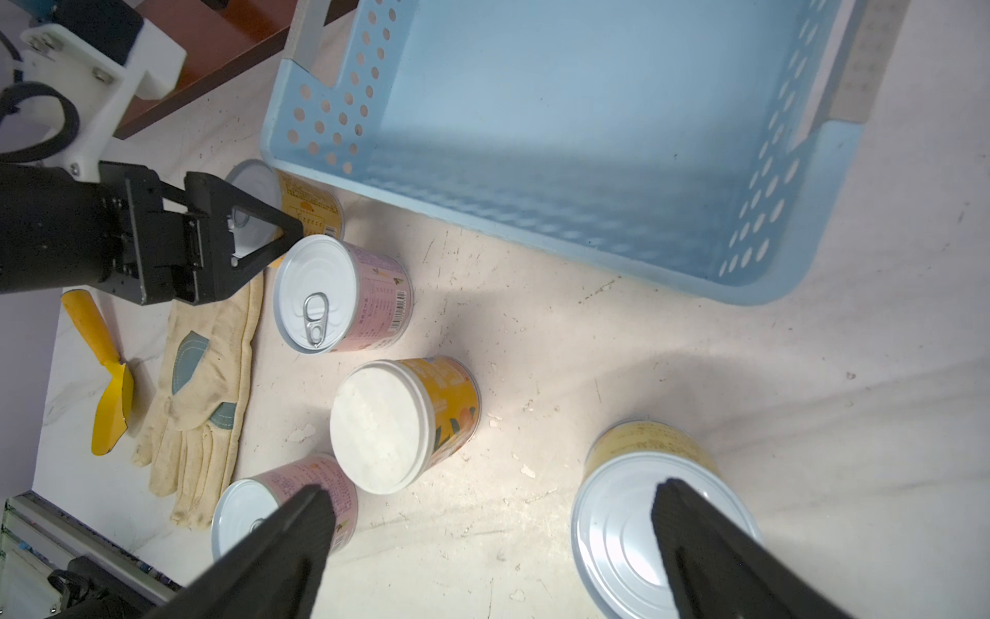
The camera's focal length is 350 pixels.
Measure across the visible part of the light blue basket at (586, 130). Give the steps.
Real size ≈ 29.9 cm
Opposite edges: (262, 152), (854, 152)
Apparent size = 854 - 262 = 592 px
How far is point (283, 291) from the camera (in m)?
0.25
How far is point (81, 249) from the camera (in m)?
0.18
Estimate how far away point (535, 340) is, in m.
0.24
